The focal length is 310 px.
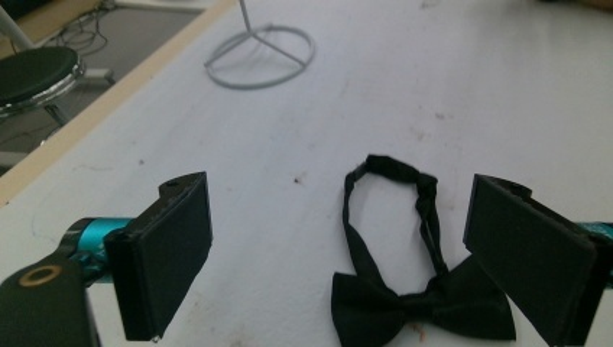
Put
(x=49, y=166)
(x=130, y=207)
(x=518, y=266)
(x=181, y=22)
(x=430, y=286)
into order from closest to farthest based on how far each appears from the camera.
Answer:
1. (x=518, y=266)
2. (x=430, y=286)
3. (x=130, y=207)
4. (x=49, y=166)
5. (x=181, y=22)

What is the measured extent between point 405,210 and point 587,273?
0.176 meters

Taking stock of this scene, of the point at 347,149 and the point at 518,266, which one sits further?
the point at 347,149

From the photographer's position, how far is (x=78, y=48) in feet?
6.439

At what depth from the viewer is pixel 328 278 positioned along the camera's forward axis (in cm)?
20.9

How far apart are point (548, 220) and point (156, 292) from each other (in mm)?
87

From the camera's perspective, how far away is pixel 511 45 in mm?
348

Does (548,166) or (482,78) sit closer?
(548,166)

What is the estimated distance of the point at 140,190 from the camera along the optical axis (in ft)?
0.913

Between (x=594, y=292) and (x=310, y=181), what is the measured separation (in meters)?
0.208

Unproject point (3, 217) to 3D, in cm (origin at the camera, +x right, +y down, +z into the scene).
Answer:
(-26.9, 3.9, 27.7)

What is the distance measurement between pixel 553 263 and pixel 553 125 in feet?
0.869

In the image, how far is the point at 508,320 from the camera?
0.173m

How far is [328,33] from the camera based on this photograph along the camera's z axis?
16.03 inches

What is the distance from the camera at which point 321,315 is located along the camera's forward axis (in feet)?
0.639

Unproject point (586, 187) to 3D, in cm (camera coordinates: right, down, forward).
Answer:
(20.5, 1.0, 22.8)

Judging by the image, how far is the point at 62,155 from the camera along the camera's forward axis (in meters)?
0.321

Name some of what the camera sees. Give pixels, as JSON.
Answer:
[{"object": "black bow tie", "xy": [412, 288]}]
